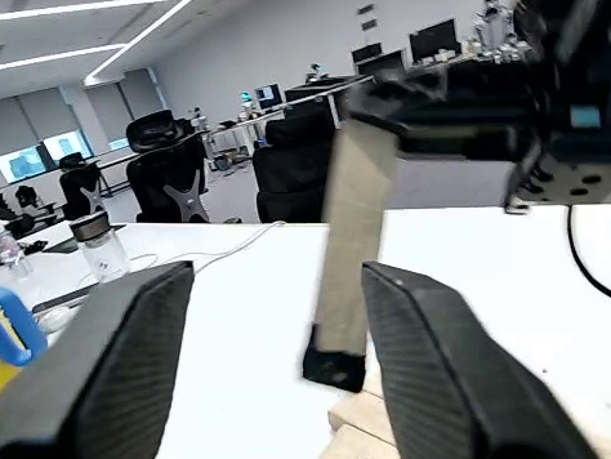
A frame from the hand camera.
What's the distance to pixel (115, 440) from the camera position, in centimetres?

around 5.8 cm

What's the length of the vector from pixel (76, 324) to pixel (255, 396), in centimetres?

around 36.7 cm

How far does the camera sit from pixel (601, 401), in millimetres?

around 301 mm

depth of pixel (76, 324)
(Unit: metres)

around 0.064 m

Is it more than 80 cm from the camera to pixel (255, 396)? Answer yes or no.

no

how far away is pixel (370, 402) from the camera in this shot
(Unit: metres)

around 0.325 m

